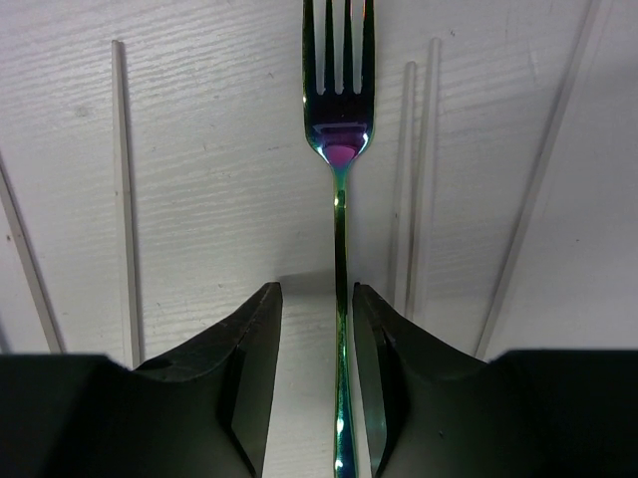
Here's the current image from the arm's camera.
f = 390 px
**Question:** Looking at this photo, what's the depth of the iridescent fork at pixel x=339, y=149?
**Answer:** 13.0 cm

**Question:** How far away does the spot at pixel x=569, y=268 sit from the point where this was shot?
**Answer:** 14.5 cm

**Question:** Depth reading at the spot at pixel x=365, y=155?
**Answer:** 13.5 cm

**Question:** Given 6 cm, is the spot at pixel x=426, y=228 nearer the camera than that?
**Answer:** no

